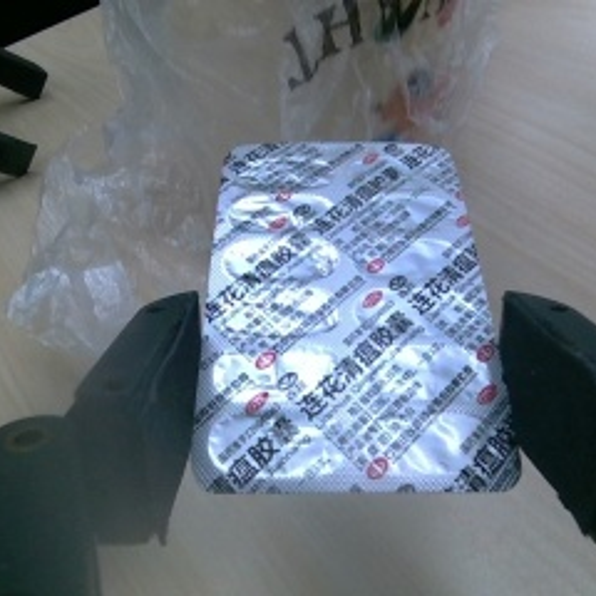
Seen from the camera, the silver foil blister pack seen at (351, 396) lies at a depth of 9.1 centimetres.
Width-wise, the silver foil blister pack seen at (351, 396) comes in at 5.2 centimetres.
